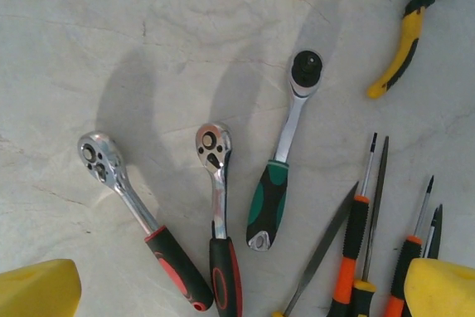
The gripper must shift which way to line up with the ratchet wrench at (99, 153), left or right? Tell me briefly.
=> From what I can see, left.
Ignoring left-right and up-down, how far ahead of the fingers along the approach axis is the ratchet wrench at (99, 153)? (in cm) Roughly is fine. Tell me briefly.
=> About 13 centimeters.
